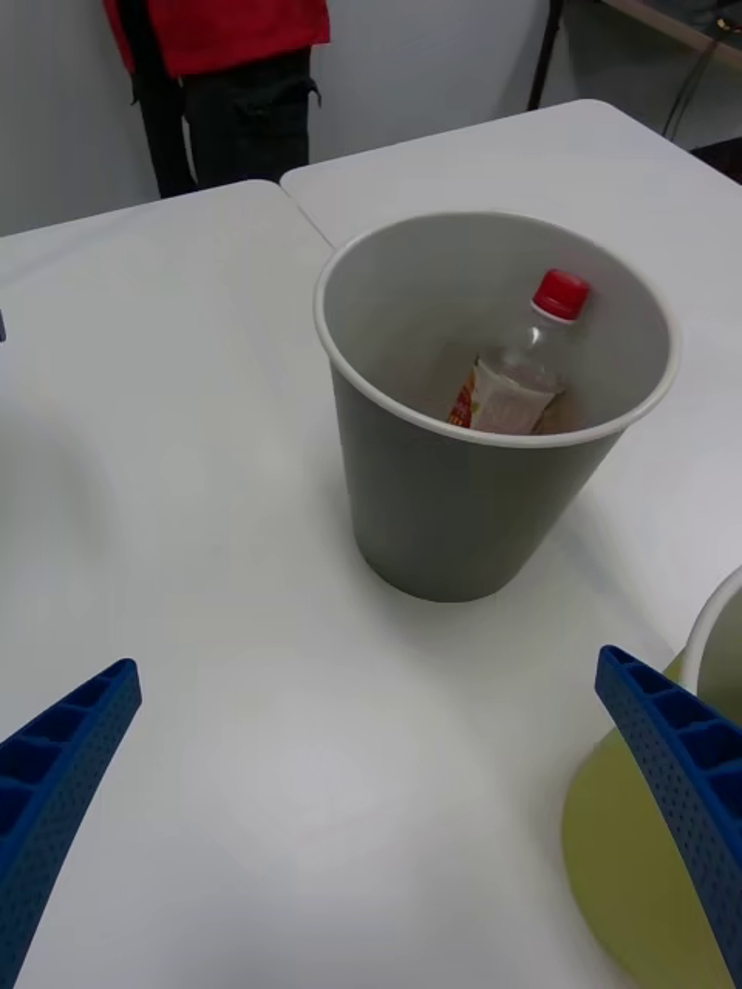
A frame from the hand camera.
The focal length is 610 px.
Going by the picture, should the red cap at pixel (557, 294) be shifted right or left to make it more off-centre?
right
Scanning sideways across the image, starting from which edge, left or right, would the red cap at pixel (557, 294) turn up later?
left
